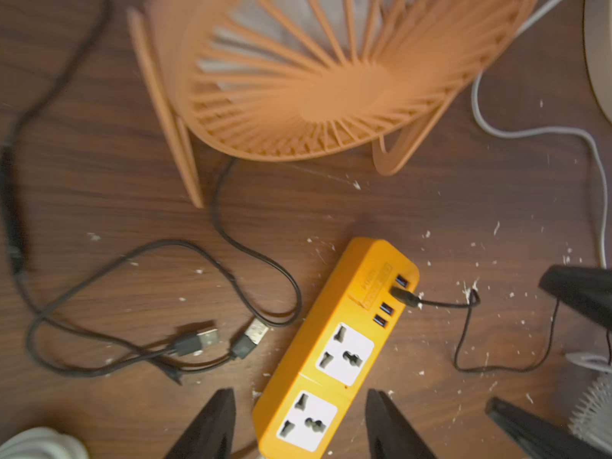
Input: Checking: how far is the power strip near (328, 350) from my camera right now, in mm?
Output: Its depth is about 178 mm.
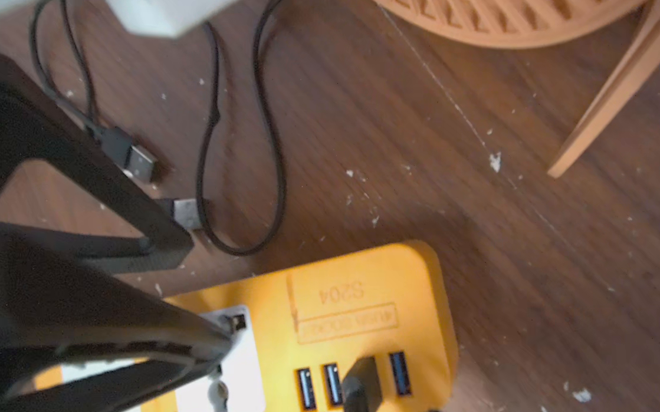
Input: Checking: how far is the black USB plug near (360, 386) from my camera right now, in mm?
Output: Its depth is about 102 mm.
